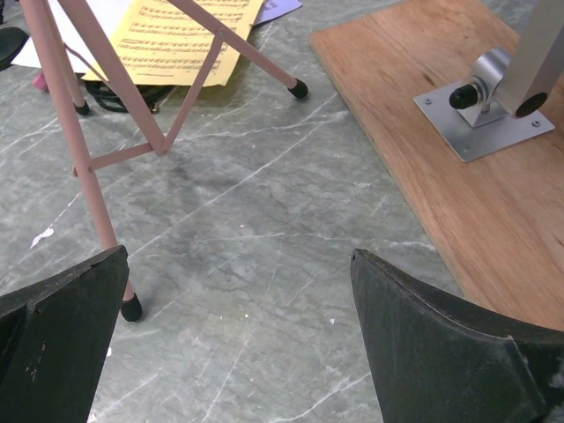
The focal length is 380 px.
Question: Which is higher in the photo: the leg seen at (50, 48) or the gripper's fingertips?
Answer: the leg seen at (50, 48)

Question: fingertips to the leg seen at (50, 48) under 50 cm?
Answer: yes

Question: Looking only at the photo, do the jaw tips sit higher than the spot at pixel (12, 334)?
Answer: yes

